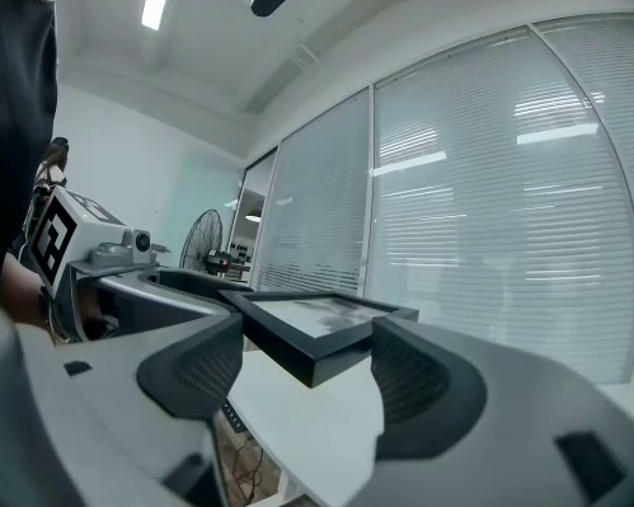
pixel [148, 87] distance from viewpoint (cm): 135.9
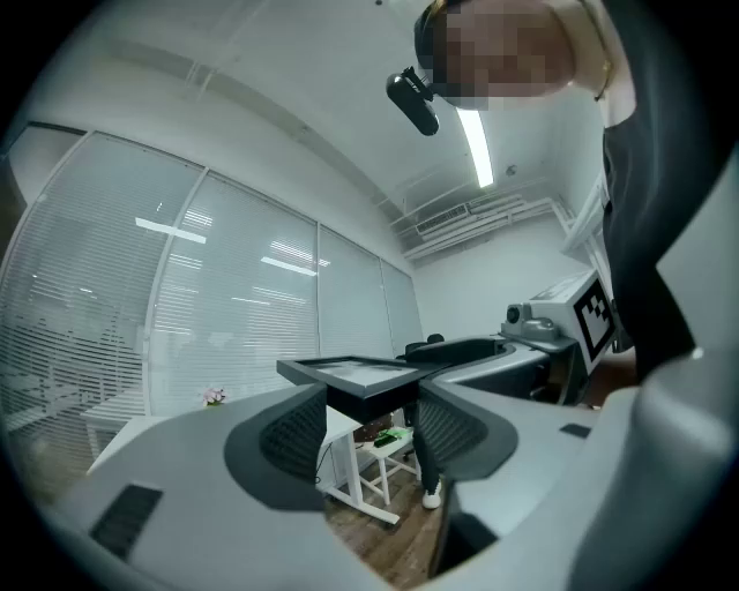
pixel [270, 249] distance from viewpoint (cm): 107.1
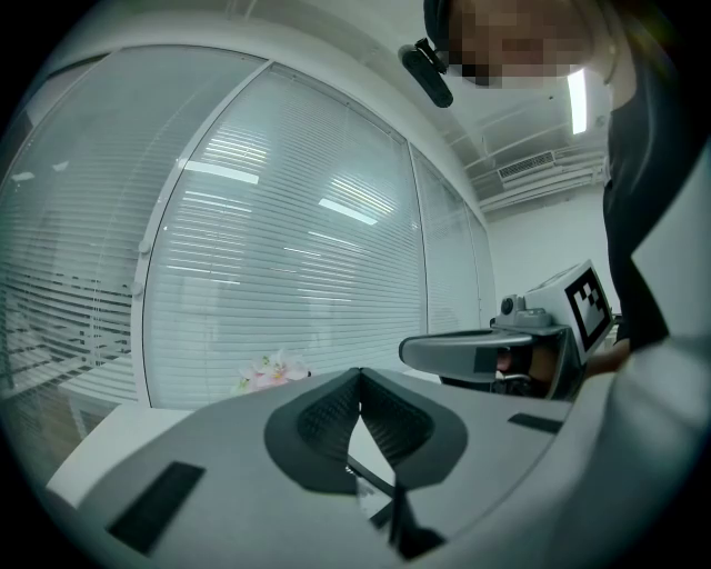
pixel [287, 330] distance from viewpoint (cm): 43.2
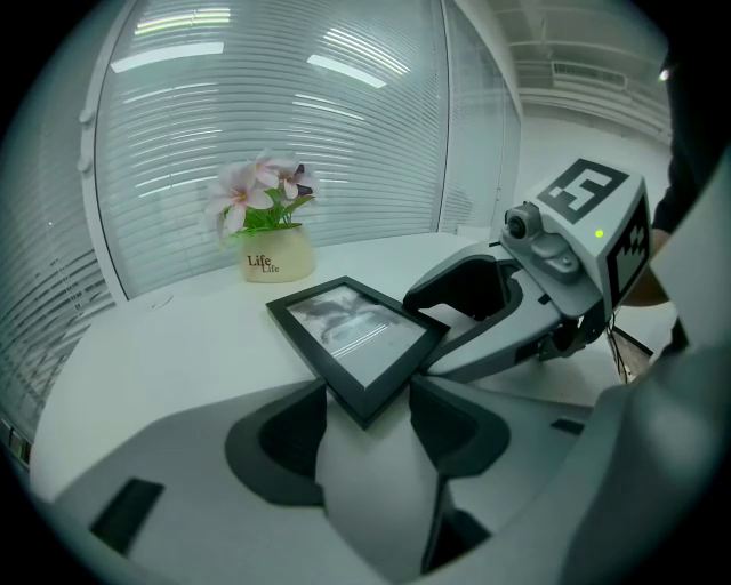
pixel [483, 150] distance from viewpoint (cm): 74.7
